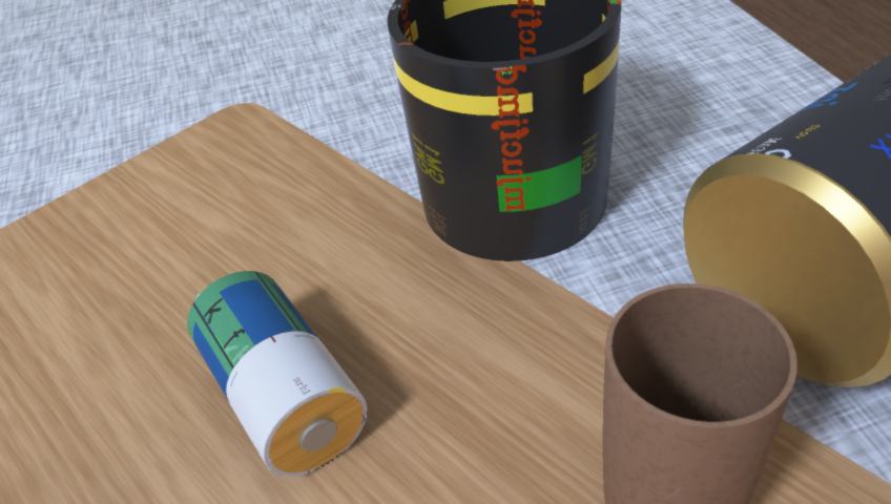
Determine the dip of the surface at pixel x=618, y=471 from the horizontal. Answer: 88 deg
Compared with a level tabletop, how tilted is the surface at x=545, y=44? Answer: 89 deg
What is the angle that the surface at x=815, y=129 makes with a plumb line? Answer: 72 deg
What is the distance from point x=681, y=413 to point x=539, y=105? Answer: 10.0 cm
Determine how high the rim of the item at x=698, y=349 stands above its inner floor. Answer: 6.1 cm
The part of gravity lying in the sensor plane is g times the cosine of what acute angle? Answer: 44 deg
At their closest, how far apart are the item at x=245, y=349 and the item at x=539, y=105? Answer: 6.4 cm
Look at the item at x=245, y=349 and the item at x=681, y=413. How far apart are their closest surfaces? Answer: 6.9 cm
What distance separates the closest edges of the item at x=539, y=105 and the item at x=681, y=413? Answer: 8.0 cm
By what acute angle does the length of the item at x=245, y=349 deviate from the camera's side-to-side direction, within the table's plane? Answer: 56 deg
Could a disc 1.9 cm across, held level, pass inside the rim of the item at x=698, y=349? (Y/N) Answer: Y
